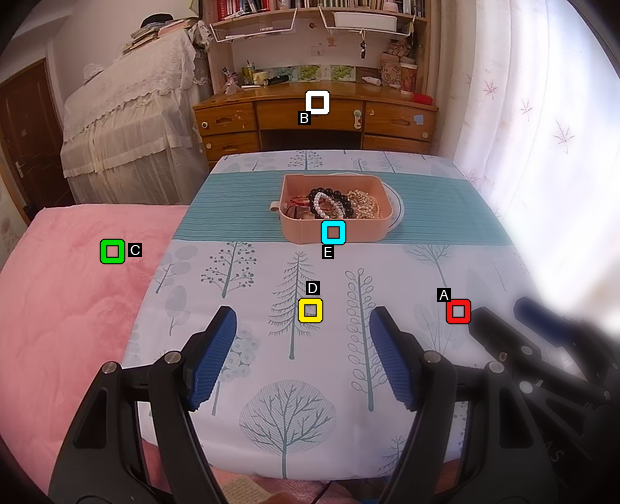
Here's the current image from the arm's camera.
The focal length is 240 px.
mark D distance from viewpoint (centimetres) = 29.3
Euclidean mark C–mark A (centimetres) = 86.7
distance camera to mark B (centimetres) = 92.0
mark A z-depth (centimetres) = 26.8
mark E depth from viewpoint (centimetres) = 35.4
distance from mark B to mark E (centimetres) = 83.0
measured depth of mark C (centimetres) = 56.7
